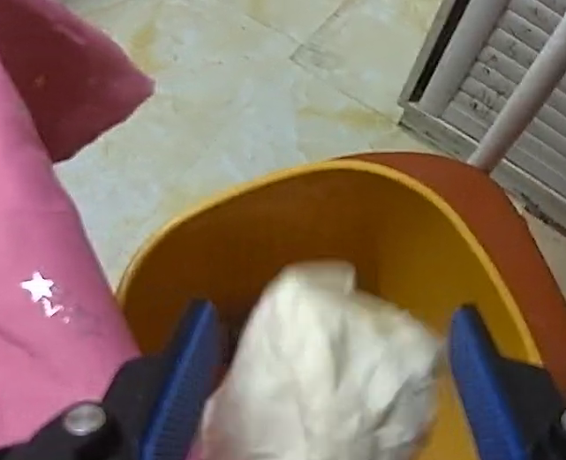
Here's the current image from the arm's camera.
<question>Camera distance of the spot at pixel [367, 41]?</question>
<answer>1182 millimetres</answer>
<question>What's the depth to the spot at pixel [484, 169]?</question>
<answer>595 millimetres</answer>
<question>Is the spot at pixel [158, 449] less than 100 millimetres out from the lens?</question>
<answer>Yep</answer>
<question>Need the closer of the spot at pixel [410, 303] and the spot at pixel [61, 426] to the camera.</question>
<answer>The spot at pixel [61, 426]</answer>
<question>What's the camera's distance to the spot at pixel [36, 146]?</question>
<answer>185 millimetres</answer>
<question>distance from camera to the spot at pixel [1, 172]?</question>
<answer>170 millimetres</answer>
